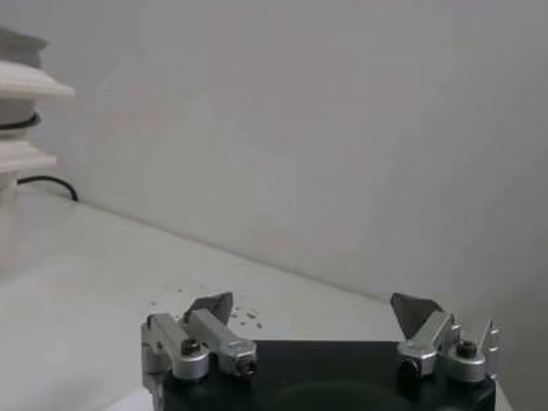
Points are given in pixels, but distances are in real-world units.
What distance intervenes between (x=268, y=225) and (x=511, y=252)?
33.0 cm

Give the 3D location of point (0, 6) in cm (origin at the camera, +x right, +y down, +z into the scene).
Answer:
(-39.8, -28.9, 63.1)

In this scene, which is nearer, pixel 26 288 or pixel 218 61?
pixel 26 288

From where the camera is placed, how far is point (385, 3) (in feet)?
1.679

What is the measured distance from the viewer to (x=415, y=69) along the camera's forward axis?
52.0 cm

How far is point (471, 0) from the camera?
49.1 centimetres

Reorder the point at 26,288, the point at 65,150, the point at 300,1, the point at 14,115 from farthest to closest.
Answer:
the point at 65,150 > the point at 300,1 > the point at 26,288 > the point at 14,115

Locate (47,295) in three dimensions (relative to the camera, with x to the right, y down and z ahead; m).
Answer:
(-0.209, 0.084, 0.400)

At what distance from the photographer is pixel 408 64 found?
520 millimetres

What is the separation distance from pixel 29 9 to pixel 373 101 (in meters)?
0.509

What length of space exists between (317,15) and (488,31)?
0.690 ft

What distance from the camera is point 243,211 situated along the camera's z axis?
60.5 centimetres

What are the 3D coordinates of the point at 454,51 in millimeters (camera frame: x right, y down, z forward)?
(223, -189, 507)

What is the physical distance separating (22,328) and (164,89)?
0.362m

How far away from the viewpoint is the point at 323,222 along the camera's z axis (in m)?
0.585

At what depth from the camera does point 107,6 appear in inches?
23.43

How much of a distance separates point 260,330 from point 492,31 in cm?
44.2

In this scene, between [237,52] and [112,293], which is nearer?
[112,293]

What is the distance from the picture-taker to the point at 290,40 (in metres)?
0.546

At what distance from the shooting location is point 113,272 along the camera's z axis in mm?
475

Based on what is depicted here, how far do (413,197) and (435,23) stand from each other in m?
0.218

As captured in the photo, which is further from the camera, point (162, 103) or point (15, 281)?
point (162, 103)

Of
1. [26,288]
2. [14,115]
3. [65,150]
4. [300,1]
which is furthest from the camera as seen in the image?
[65,150]
